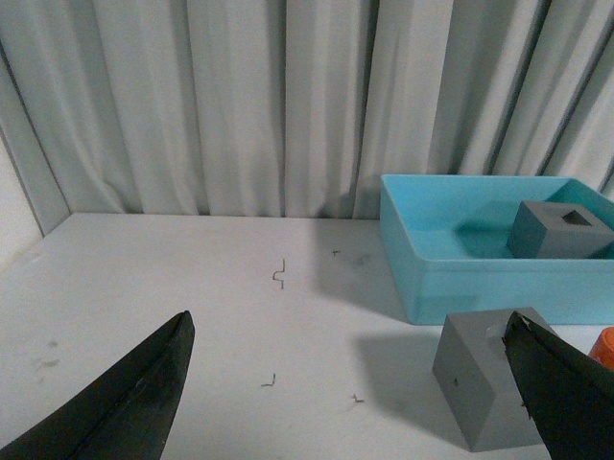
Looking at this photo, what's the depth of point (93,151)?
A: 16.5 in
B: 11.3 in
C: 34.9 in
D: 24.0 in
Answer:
D: 24.0 in
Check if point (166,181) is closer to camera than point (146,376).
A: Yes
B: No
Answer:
B: No
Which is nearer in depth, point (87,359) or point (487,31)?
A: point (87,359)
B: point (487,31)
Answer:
A: point (87,359)
